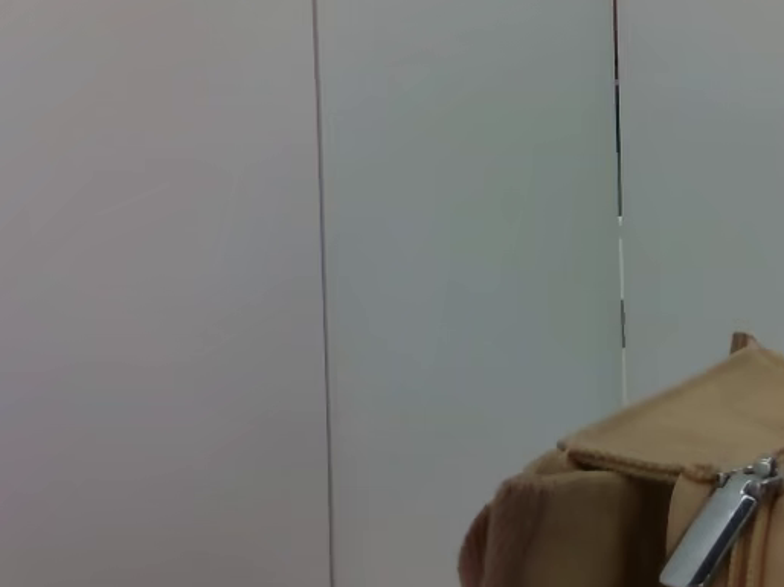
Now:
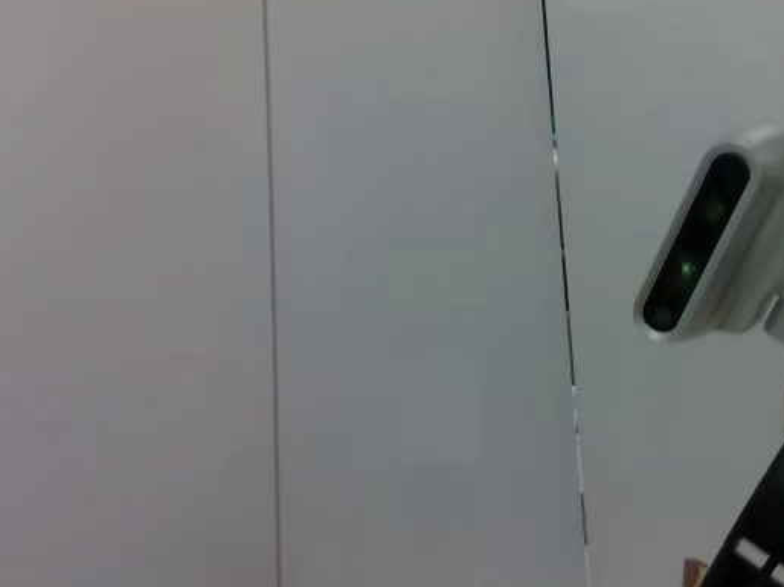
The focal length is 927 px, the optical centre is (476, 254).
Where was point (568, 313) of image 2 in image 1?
[618, 118]
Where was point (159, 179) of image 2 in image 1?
out of view
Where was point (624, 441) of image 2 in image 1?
[668, 249]
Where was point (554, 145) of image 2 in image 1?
out of view
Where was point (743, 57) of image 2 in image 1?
out of view
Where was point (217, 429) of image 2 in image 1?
[261, 197]
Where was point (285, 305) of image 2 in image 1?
[329, 79]
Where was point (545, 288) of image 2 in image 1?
[595, 90]
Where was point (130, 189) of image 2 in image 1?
out of view
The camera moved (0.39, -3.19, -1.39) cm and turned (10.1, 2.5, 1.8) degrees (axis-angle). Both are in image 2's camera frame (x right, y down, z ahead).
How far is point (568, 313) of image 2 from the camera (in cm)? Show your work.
Same point in image 1: (618, 118)
Lens distortion: small
Without the rotation = (618, 118) rotated by (-10.1, -2.5, -1.8) degrees = (574, 279)
Disparity in y = 279 - 313 = -34 px
Pixels from centre = 279 - 254 = 25 px
Depth = (focal length * move down - pixels from centre * move ahead) / disparity = (927 * (-3.19) - 25 * (-1.39)) / (-34) = (-2957.13 - (-34.75)) / (-34) = -2922.38 / (-34) = 86.0 cm
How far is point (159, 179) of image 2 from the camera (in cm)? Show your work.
Same point in image 1: out of view, so can't triangulate
Estimated depth: about 46.1 cm
